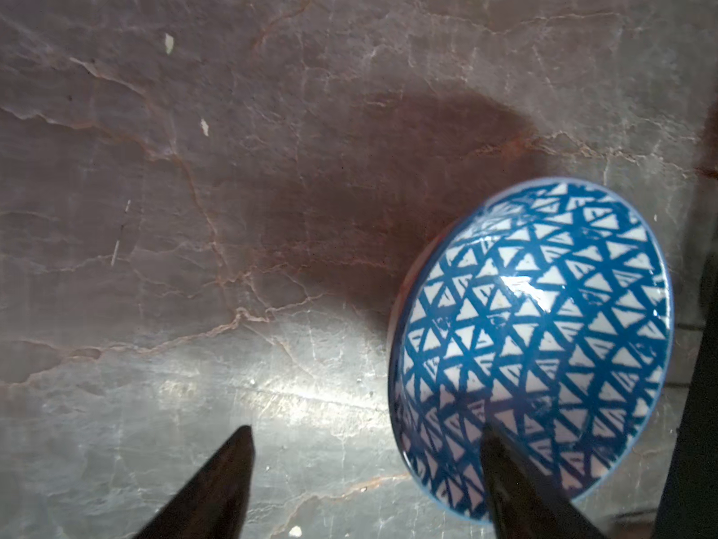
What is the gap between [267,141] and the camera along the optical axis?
0.416ft

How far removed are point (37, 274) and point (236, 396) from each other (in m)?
0.086

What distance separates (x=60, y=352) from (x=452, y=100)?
193 mm

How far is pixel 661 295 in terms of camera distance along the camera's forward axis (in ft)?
0.365

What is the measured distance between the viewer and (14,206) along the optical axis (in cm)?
11.2

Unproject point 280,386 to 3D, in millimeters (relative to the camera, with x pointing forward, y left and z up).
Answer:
(143, 36, -51)

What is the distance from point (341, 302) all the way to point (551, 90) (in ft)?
0.480

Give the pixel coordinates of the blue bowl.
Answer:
(532,335)

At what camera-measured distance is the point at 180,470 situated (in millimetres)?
139

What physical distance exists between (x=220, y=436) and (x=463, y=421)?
0.112 metres

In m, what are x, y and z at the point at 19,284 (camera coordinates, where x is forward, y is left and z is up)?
(0.116, 0.126, -0.005)

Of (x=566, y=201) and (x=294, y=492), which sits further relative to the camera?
(x=294, y=492)

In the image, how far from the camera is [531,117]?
0.151 meters

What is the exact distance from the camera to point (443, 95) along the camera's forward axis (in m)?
0.140

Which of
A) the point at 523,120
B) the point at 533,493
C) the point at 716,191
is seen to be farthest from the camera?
the point at 716,191

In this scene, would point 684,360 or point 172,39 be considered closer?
point 172,39

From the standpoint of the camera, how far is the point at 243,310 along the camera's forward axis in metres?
0.135

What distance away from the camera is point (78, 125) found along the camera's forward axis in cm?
11.3
